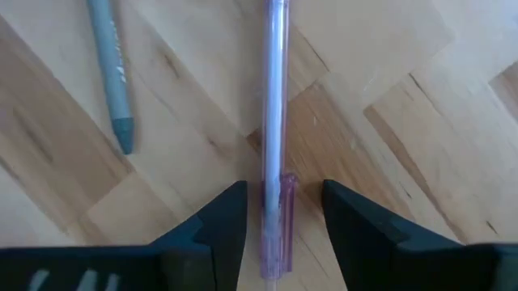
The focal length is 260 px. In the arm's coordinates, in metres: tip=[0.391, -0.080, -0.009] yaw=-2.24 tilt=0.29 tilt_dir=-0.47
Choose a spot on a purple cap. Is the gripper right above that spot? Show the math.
Purple cap: pixel (286, 230)
Where the gripper would land: (289, 190)
Error right in the image ≈ -0.001 m
Error up in the image ≈ -0.017 m
Image right, in the arm's axes = (cos(yaw), sin(yaw)) = (cos(-2.24), sin(-2.24)) = (-0.620, -0.784)
Image up, in the arm's axes = (-sin(yaw), cos(yaw)) = (0.784, -0.620)
Move = error right · image right + error up · image up = -0.001 · (-0.620, -0.784) + (-0.017) · (0.784, -0.620) = (-0.013, 0.011) m
Goal = tip + move = (0.391, -0.080) + (-0.013, 0.011) = (0.378, -0.069) m
Distance to move = √((-0.013)² + 0.011²) = 0.017 m
Lined up (within 0.02 m)? 0.017 < 0.02, so yes
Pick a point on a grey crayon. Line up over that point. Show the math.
Grey crayon: pixel (112, 73)
Where the gripper would land: (289, 190)
Error right in the image ≈ -0.070 m
Error up in the image ≈ 0.047 m
Image right, in the arm's axes = (cos(yaw), sin(yaw)) = (cos(-2.24), sin(-2.24)) = (-0.620, -0.784)
Image up, in the arm's axes = (-sin(yaw), cos(yaw)) = (0.784, -0.620)
Move = error right · image right + error up · image up = -0.070 · (-0.620, -0.784) + 0.047 · (0.784, -0.620) = (0.080, 0.026) m
Goal = tip + move = (0.391, -0.080) + (0.080, 0.026) = (0.471, -0.054) m
Distance to move = √(0.080² + 0.026²) = 0.084 m
Lined up before the move (within 0.02 m)? 0.084 ≥ 0.02, so no
